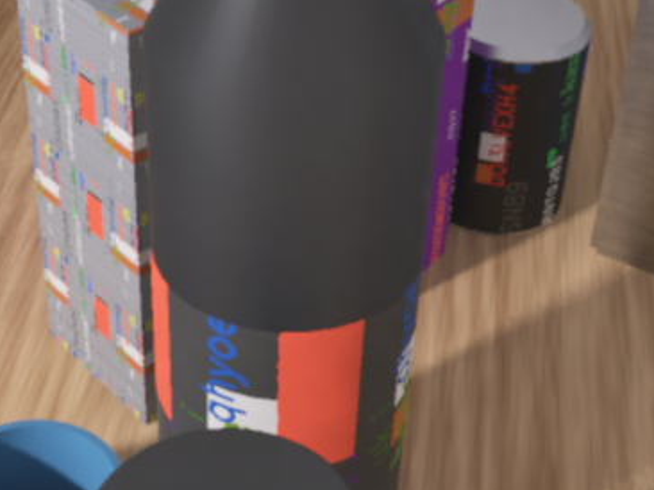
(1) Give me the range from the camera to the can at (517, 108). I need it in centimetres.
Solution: ~65.3 cm
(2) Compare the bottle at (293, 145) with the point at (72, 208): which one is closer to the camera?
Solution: the bottle at (293, 145)
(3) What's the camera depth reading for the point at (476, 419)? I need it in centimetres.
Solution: ~61.0 cm
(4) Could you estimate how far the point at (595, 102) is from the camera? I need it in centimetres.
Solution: ~80.6 cm
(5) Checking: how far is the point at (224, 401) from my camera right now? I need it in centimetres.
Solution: ~44.4 cm
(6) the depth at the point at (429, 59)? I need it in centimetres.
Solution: ~38.9 cm
